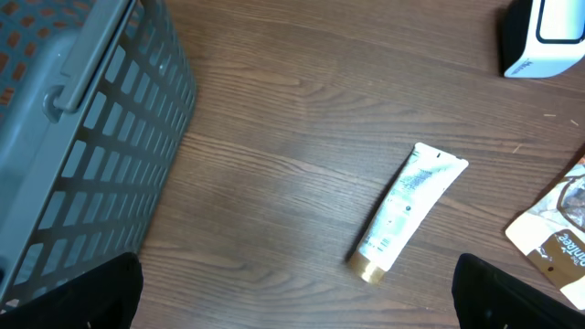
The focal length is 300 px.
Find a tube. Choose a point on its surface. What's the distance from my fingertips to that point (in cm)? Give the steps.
Where the fingertips would meet: at (290, 270), depth ≈ 9.5 cm
Tube: at (431, 169), depth ≈ 40.9 cm
Ahead = object depth - fingertip depth = 40.9 - 9.5 = 31.4 cm
Right of the fingertips ≈ 19.1 cm
Down from the fingertips ≈ -2.8 cm
Total distance = √(ahead² + right² + down²) = √(31.4² + 19.1² + (-2.8)²) = 36.9 cm
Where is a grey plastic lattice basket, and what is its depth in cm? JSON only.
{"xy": [98, 80], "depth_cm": 19.0}
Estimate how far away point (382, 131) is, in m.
0.45
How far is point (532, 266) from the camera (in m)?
0.43
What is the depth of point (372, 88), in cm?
46.3
